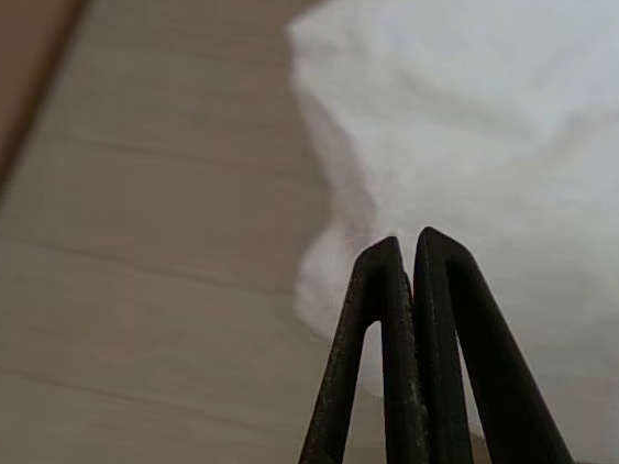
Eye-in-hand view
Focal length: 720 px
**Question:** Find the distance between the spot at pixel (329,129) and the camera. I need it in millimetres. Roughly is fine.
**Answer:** 514 millimeters

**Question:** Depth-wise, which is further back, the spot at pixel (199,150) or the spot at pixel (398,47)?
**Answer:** the spot at pixel (199,150)

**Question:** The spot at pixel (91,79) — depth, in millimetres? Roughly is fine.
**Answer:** 1245 millimeters

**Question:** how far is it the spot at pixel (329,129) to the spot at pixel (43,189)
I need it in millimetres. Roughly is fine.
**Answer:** 784 millimeters

